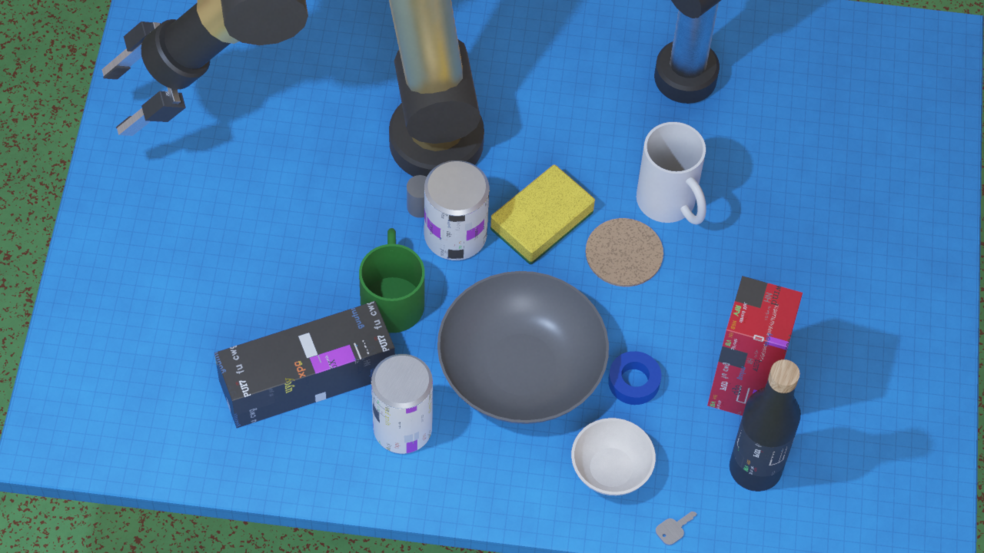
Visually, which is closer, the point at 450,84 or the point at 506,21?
the point at 450,84

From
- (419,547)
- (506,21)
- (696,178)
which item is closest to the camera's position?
(696,178)

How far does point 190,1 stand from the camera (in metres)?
2.810

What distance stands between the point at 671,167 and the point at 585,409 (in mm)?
335

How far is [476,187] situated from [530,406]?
25.6 centimetres

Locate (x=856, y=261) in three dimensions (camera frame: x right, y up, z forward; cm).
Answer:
(42.9, 1.8, 265.0)

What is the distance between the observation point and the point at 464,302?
2.563 metres

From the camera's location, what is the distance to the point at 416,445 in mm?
2495

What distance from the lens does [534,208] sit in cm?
263.8

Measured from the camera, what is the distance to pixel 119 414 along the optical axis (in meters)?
2.524

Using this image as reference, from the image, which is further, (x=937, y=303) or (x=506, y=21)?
(x=506, y=21)

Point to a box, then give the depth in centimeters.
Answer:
[752,342], 239.6 centimeters

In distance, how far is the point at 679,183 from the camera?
2593mm

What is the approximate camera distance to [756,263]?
264.5 centimetres

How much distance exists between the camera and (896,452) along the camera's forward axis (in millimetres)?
2528

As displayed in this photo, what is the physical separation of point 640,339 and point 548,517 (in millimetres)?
250

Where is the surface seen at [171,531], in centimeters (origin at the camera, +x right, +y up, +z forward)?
(-48.5, -38.7, 340.3)

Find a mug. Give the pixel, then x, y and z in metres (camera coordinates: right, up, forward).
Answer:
(393, 283), at (-0.114, -0.008, 2.613)

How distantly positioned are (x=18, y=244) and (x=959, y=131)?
5.307 feet
